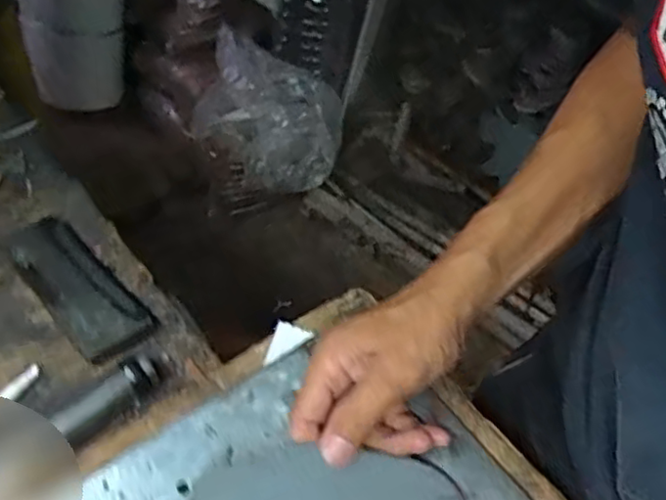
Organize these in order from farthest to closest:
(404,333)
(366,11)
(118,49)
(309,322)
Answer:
(118,49), (366,11), (309,322), (404,333)

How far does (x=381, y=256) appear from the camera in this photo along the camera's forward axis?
66.26 inches

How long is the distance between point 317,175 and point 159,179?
1.353 ft

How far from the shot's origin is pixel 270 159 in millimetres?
1616

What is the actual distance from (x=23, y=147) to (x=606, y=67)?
20.51 inches

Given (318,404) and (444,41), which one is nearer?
(318,404)

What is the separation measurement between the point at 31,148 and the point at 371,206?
119.7cm

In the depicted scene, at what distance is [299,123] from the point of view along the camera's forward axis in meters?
1.614

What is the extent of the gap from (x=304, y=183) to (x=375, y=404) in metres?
1.318

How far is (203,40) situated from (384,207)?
648 millimetres

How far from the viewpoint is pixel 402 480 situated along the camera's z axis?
382mm

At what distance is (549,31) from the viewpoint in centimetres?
148.4

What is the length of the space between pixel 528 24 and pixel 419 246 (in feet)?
1.925

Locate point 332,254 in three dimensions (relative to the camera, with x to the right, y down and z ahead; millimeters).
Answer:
(-3, 13, 1691)

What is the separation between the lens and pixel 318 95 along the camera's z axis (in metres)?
1.623

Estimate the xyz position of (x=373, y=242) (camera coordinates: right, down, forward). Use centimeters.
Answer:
(10.5, -2.1, 171.3)

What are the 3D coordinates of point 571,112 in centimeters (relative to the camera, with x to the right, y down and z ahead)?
(14.9, -8.6, 40.8)

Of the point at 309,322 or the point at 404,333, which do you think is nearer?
the point at 404,333

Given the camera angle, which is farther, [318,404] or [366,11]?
[366,11]

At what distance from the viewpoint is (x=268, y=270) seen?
1644mm

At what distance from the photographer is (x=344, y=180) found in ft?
5.822

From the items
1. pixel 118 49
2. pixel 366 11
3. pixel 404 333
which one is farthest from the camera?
pixel 118 49

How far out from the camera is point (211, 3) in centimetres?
169.2
